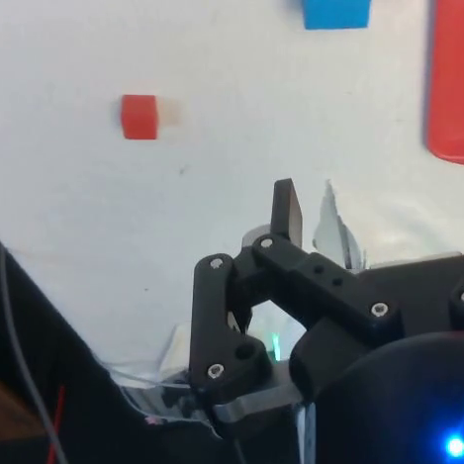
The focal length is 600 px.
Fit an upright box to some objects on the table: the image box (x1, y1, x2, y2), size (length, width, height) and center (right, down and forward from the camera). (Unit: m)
red cube: [121, 95, 158, 139]; [0.030, 0.025, 0.031]; [-0.081, -0.106, 0.573] m

